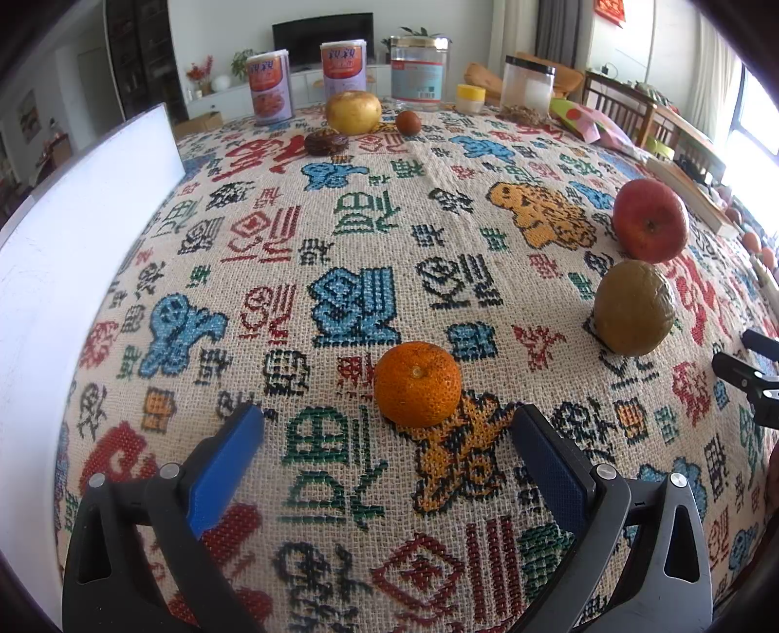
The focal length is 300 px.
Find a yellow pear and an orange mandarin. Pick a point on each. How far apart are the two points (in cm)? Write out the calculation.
Yellow pear: pixel (353, 111), depth ~ 26.5 cm
Orange mandarin: pixel (417, 383), depth ~ 9.7 cm
Difference across the image ~ 25.2 cm
Depth difference = 26.5 - 9.7 = 16.8 cm
Distance = sqrt(difference across the image**2 + depth difference**2) = sqrt(25.2**2 + 16.8**2) = 30.3 cm
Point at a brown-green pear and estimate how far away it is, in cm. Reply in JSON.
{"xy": [634, 308], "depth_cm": 10.1}
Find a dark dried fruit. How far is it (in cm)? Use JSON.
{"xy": [325, 142], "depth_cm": 25.0}
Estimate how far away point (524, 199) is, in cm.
21.1
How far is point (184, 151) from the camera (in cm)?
33.9
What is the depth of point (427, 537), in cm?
8.5
